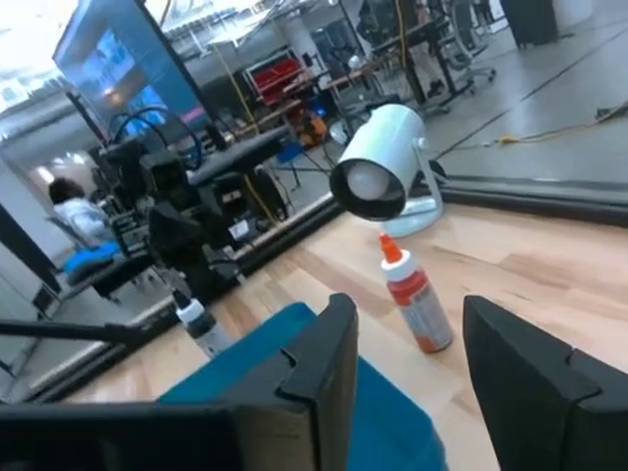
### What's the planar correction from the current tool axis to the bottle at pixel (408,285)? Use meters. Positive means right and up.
(0.021, -0.108)

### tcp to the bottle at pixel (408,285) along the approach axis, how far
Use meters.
0.227

